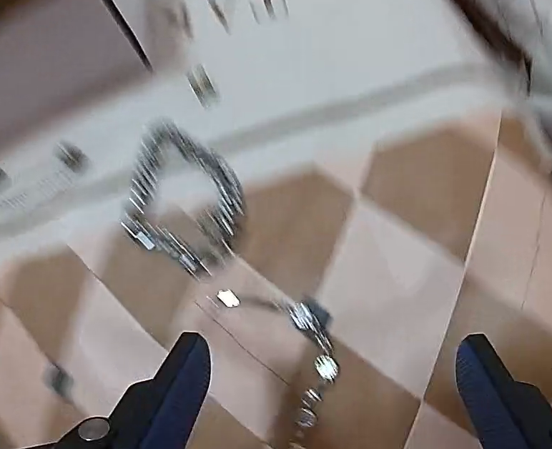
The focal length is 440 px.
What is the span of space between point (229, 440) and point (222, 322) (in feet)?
0.156

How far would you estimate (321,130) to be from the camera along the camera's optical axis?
0.620 ft

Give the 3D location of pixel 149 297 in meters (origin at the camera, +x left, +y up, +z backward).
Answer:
(0.055, -0.031, -0.181)

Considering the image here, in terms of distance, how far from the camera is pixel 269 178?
0.613ft

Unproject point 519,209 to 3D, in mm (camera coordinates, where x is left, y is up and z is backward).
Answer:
(-95, 6, -155)

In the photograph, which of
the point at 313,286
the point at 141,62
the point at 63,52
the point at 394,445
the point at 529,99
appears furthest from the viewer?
the point at 529,99

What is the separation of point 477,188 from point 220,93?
12.6 cm

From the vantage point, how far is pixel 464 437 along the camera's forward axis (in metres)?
0.139

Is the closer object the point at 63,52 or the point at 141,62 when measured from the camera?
the point at 63,52

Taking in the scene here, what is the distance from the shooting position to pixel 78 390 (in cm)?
17.5

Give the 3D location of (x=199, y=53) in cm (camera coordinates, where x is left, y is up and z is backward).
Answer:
(4.2, 8.9, -21.8)

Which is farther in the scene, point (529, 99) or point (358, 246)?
point (529, 99)

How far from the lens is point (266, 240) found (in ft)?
0.585

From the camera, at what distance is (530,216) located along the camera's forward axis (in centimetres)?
15.3

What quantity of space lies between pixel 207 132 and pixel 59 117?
0.098 m

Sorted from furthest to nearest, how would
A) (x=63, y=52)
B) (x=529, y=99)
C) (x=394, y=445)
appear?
(x=529, y=99) → (x=63, y=52) → (x=394, y=445)

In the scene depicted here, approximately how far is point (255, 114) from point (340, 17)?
0.232 ft

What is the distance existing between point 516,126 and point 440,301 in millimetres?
85

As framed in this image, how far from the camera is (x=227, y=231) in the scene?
0.601ft

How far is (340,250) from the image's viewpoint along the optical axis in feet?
0.560

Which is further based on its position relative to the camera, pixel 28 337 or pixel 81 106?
pixel 81 106

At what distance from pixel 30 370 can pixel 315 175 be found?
0.165 metres

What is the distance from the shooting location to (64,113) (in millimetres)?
226
